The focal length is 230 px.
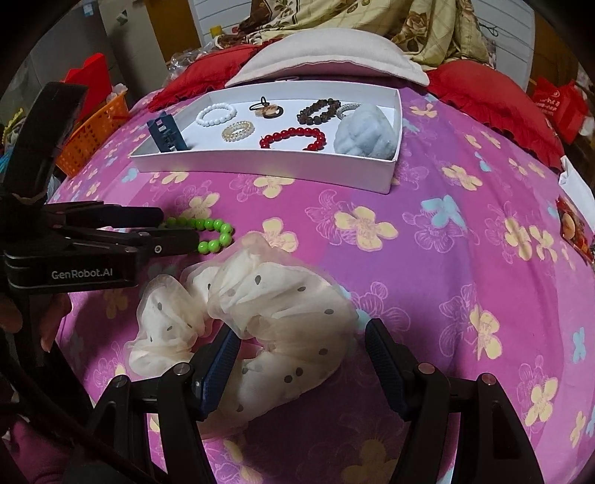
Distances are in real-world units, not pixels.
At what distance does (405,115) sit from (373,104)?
53 mm

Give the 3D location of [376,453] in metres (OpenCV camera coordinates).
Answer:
(0.042, 0.101, 0.087)

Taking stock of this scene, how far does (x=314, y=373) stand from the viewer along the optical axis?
9.9 cm

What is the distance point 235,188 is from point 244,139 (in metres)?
0.10

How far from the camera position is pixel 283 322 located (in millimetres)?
106

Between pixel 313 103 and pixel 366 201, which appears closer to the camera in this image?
pixel 366 201

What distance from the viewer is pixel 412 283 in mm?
133

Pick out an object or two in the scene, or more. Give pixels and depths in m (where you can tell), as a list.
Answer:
- orange basket (93, 130)
- cream dotted scrunchie (256, 320): 0.105 m
- bed (427, 238): 0.148 m
- beige pillow (328, 56)

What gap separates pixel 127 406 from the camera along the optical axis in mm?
50

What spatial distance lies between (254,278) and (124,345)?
0.441ft

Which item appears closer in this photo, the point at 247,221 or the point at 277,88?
the point at 247,221

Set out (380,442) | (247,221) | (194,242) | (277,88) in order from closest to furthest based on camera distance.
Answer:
(380,442)
(194,242)
(247,221)
(277,88)

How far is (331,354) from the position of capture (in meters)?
0.11

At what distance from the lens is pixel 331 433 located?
97 millimetres

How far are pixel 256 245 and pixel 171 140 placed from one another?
23.1 cm

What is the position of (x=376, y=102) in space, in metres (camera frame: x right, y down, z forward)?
(0.113, -0.238, 0.263)

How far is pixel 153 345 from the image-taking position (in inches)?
3.92

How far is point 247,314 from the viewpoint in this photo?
0.10m
